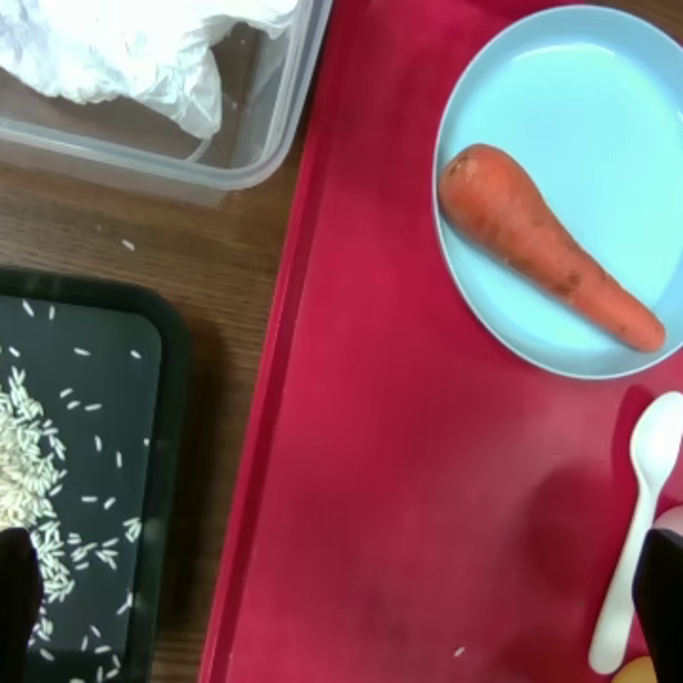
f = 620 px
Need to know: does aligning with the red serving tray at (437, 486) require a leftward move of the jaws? No
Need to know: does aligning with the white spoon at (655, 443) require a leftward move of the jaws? No
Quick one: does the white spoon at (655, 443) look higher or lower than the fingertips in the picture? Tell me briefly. The white spoon at (655, 443) is higher in the picture.
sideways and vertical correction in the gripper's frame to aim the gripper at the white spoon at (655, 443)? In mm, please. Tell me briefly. Move 171 mm right and 123 mm down.
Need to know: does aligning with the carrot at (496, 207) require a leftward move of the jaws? No
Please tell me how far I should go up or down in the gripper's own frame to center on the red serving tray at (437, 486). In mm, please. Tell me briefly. You'd move 127 mm down.
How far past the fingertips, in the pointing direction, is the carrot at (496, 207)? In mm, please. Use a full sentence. The along-axis distance from the fingertips to the carrot at (496, 207) works out to 198 mm.
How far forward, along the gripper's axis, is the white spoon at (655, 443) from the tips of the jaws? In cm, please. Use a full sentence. Ignoring sideways offset, the white spoon at (655, 443) is ahead of the fingertips along the tool axis by 20.6 cm.
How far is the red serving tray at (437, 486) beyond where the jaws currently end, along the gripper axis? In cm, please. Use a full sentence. Counting only the direction the gripper points, the red serving tray at (437, 486) is ahead of the jaw tips by 17.4 cm.
